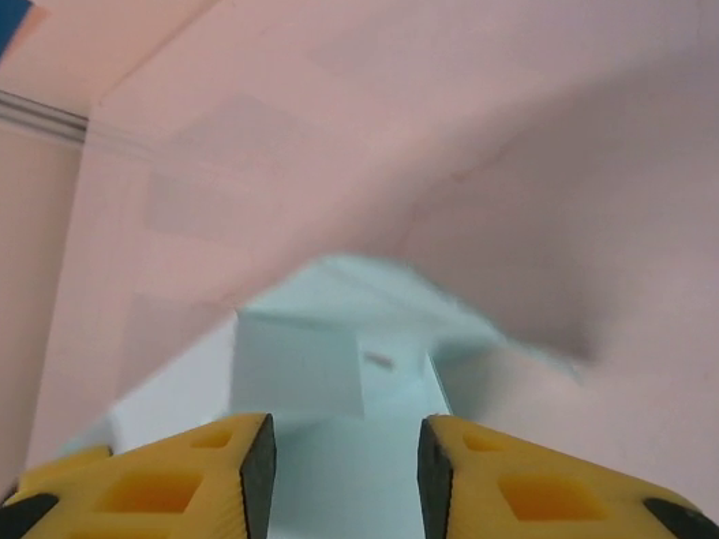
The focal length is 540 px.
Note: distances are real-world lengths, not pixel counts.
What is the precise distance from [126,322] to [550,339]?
438 mm

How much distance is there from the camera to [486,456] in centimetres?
7.5

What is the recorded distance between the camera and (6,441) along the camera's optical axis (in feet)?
2.33

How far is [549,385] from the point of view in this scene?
0.690 feet

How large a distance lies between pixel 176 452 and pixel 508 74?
22.6 centimetres

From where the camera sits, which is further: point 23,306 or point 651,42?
point 23,306

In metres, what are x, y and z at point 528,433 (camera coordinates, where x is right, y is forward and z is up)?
(0.066, 0.213, -0.064)

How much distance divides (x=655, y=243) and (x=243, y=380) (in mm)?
149

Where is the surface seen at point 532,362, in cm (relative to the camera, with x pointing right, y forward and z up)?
(6.8, 21.6, -3.7)

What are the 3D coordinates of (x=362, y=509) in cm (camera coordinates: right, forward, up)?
(0.1, 26.2, -11.5)

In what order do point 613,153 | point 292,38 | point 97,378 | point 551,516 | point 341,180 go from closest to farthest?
point 551,516 → point 613,153 → point 341,180 → point 292,38 → point 97,378

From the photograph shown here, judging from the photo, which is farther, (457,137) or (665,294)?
(457,137)

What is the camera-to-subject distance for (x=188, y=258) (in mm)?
448

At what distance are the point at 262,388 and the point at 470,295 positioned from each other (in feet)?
0.35

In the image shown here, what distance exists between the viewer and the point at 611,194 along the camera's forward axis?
20.4 cm

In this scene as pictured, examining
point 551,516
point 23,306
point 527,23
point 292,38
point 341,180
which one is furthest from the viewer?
point 23,306

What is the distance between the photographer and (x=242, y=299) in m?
0.38

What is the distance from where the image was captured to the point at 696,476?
0.17 meters

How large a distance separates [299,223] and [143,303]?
0.780 ft

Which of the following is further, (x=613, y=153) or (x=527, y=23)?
(x=527, y=23)

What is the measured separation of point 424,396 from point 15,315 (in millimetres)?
702

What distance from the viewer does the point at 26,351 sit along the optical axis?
0.74 meters

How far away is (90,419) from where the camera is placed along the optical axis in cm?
55.2
